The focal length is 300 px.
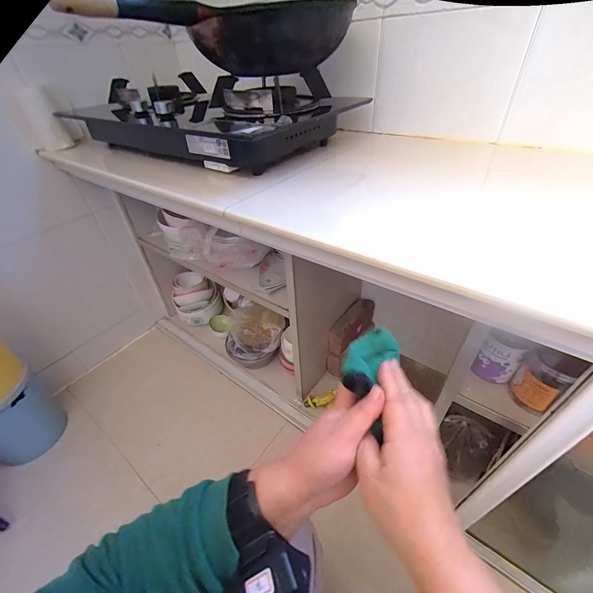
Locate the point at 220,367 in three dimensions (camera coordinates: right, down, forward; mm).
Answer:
(-285, 265, 1116)

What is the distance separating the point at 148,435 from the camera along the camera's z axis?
96.8 centimetres

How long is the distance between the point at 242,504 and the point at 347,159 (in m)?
0.710

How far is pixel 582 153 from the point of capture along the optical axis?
584 millimetres

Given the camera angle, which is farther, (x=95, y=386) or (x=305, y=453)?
(x=95, y=386)

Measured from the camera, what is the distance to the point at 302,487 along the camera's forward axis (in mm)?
251

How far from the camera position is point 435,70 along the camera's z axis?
0.631 metres

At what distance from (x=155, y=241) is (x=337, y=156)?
78.3 centimetres

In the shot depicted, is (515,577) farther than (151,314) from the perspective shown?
No

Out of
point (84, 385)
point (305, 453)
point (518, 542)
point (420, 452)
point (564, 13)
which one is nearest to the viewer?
point (420, 452)

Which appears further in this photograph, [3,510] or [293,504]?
[3,510]

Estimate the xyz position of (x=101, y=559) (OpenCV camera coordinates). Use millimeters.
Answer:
(-161, 217, 244)

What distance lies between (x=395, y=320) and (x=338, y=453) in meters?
0.892

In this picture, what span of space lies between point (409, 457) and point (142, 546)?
0.756 feet

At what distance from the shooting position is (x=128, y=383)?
105.4 cm

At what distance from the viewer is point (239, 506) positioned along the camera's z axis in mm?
249

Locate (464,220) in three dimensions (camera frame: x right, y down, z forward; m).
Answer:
(0.422, -0.191, 0.748)

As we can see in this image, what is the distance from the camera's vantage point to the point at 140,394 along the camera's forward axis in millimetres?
1047

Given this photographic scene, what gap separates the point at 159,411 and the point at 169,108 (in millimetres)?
906

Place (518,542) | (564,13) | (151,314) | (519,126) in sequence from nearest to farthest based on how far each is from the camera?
(564,13) < (519,126) < (518,542) < (151,314)

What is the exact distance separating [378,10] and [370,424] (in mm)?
857

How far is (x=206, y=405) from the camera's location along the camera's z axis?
1037 mm

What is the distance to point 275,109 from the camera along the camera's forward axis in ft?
1.913
